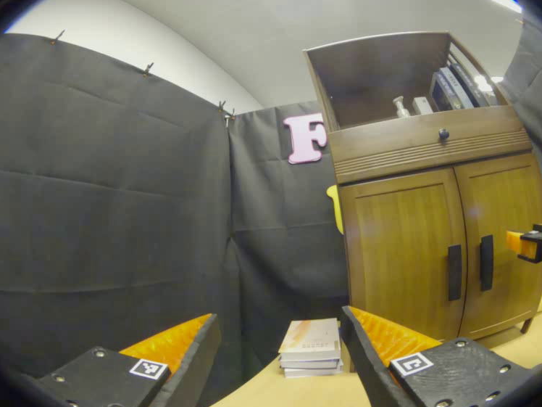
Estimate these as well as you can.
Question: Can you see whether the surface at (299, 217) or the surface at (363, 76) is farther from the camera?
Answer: surface at (299, 217)

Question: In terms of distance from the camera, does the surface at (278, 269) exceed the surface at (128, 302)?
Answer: yep

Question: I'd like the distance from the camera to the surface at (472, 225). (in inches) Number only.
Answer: 15.0

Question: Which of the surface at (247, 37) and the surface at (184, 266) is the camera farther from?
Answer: surface at (247, 37)

